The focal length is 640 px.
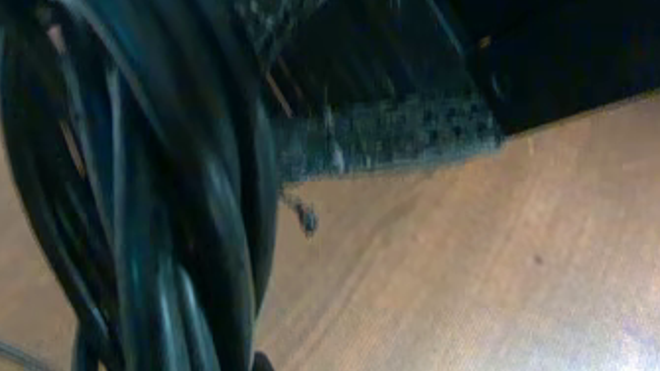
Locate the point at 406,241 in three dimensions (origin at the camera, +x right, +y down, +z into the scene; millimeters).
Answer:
(56, 43, 515)

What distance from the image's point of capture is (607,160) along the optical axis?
65.3 centimetres

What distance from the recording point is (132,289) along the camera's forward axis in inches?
2.71

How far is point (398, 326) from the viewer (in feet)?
1.512

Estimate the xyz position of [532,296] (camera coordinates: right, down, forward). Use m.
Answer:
(0.147, 0.082, 0.513)

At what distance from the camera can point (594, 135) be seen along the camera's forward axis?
67.5cm

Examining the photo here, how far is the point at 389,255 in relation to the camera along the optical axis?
50.1 centimetres

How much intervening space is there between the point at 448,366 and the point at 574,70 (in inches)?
14.03

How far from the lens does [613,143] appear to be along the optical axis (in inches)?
26.59

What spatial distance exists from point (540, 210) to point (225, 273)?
53.9 centimetres

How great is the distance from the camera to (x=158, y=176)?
7.3 cm

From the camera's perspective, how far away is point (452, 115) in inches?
5.31

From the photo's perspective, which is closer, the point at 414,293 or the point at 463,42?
the point at 463,42

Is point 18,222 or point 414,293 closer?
point 18,222

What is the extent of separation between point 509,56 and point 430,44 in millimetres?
15

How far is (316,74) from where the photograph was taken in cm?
13.2

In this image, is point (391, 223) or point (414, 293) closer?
point (414, 293)

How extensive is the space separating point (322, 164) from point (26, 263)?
1.176 feet

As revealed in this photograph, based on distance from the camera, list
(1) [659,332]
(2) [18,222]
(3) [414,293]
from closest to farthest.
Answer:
(2) [18,222]
(3) [414,293]
(1) [659,332]

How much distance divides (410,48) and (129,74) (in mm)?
73

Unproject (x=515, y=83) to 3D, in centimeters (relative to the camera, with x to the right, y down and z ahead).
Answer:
(3.6, -2.0, 13.5)

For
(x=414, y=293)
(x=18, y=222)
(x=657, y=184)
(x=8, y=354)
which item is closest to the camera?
(x=8, y=354)
